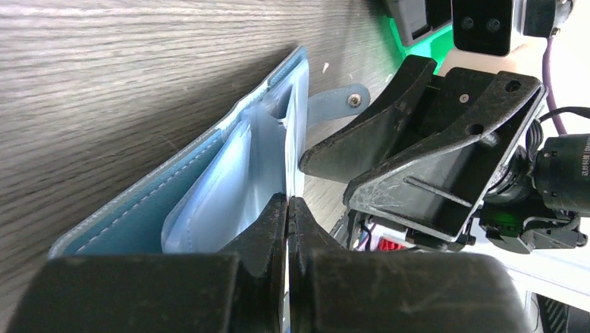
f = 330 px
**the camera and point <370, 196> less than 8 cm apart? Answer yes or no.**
No

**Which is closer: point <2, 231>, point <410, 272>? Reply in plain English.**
That's point <410, 272>.

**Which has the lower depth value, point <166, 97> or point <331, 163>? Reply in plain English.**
Point <166, 97> is nearer the lens.

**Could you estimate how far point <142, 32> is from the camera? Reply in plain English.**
About 9.6 cm from the camera.

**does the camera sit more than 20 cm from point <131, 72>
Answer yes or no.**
No

